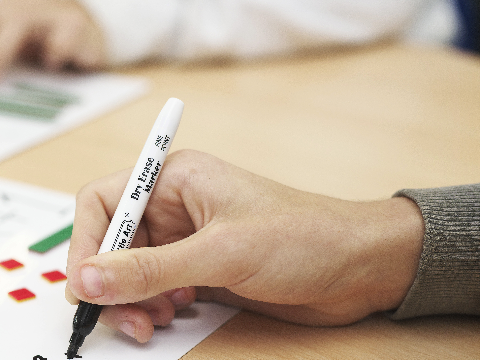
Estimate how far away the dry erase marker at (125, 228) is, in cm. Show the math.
Edges: (177, 99), (68, 359)
Real span across the line of sight ≈ 12.9 cm
Span in pixels = √((177 - 68)² + (359 - 99)²) = 282 px
Focal length ≈ 1280 px
Depth = focal length · real span / span in pixels = 1280 · 12.9 / 282 = 58.6 cm
